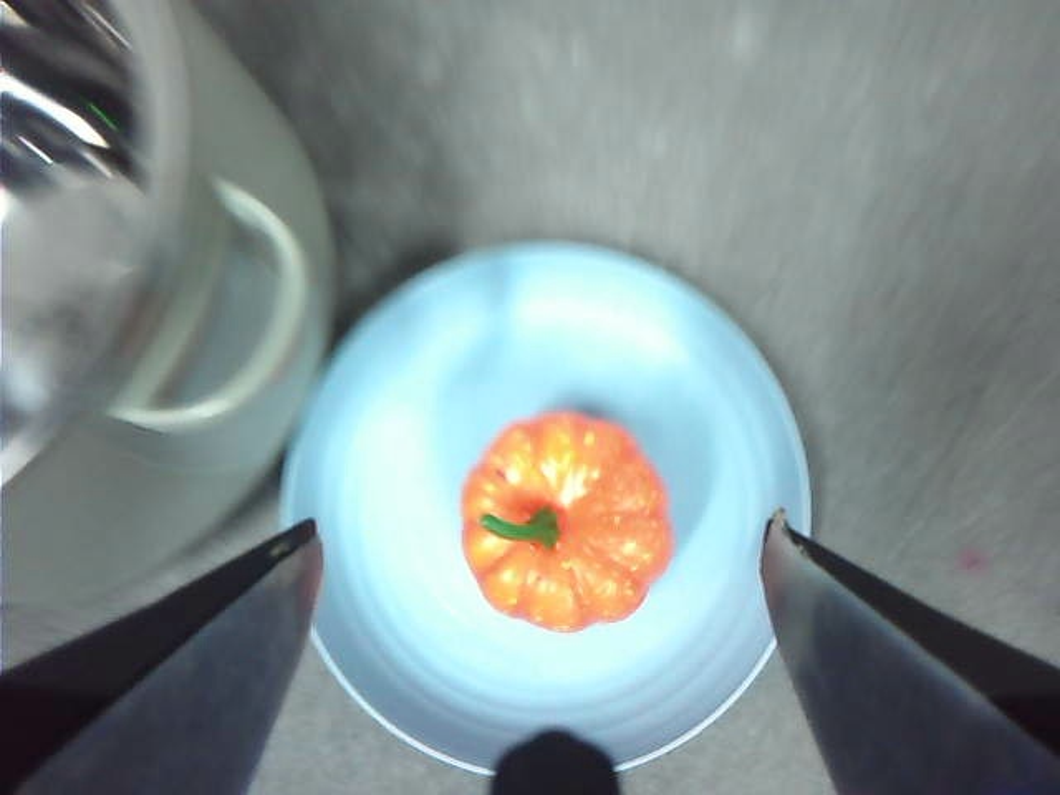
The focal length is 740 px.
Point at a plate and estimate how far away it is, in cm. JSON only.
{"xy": [502, 335], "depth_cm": 32.2}
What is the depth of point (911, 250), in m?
0.32
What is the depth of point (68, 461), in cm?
20.3
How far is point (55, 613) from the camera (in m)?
0.32
